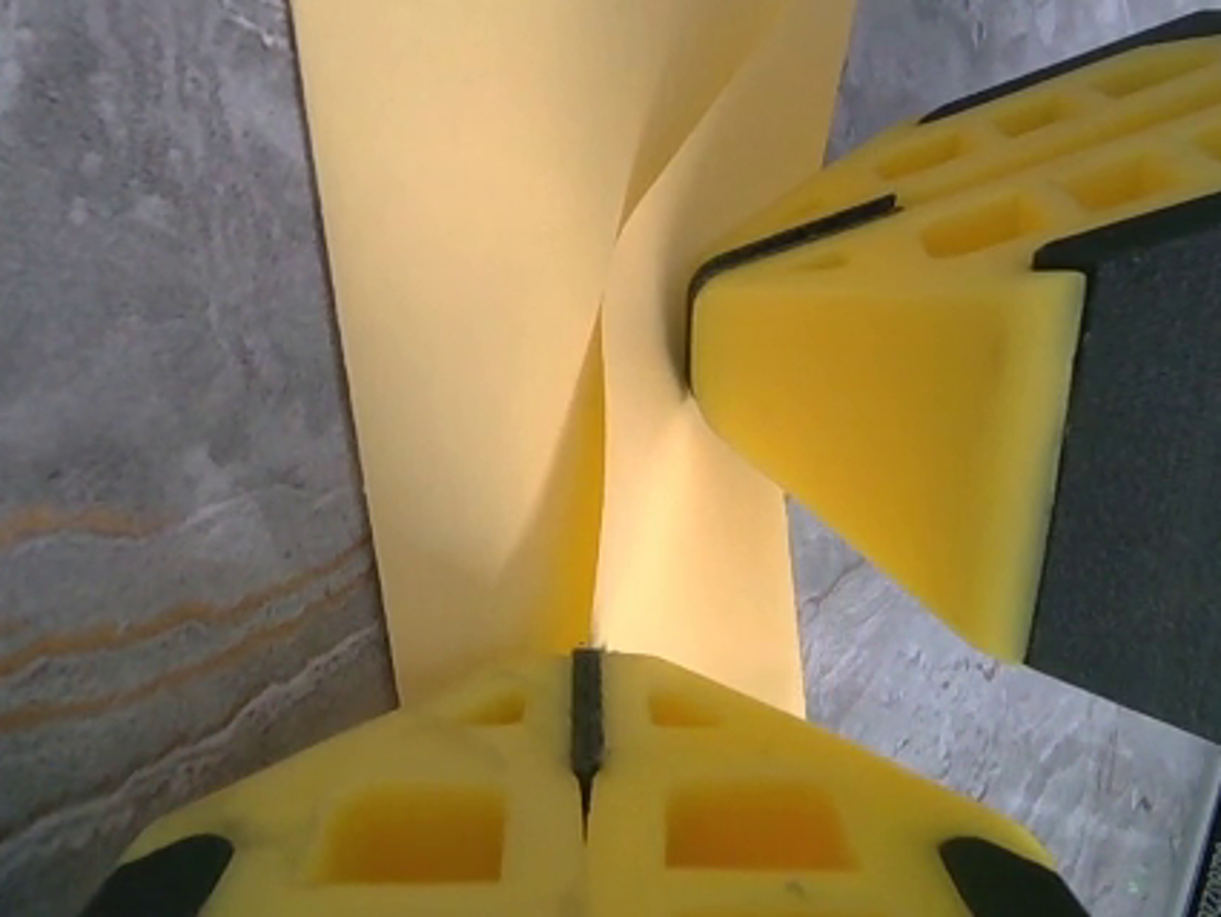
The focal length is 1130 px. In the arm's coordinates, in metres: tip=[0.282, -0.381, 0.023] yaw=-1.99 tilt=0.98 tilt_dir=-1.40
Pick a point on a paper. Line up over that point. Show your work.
Paper: at (543, 124)
Spot straight below the gripper: (505, 701)
Offset right in the image ≈ 0.003 m
Offset up in the image ≈ 0.050 m
Image right, in the arm's axes = (cos(yaw), sin(yaw)) = (cos(-1.99), sin(-1.99)) = (-0.407, -0.913)
Image up, in the arm's axes = (-sin(yaw), cos(yaw)) = (0.913, -0.407)
Move = offset right × image right + offset up × image up = 0.003 × (-0.407, -0.913) + 0.050 × (0.913, -0.407) = (0.044, -0.023) m
New position = tip + move = (0.282, -0.381) + (0.044, -0.023) = (0.326, -0.404) m
Length of the move = √(0.044² + (-0.023)²) = 0.050 m
Lined up already (within 0.02 m)? 0.050 ≥ 0.02, so no
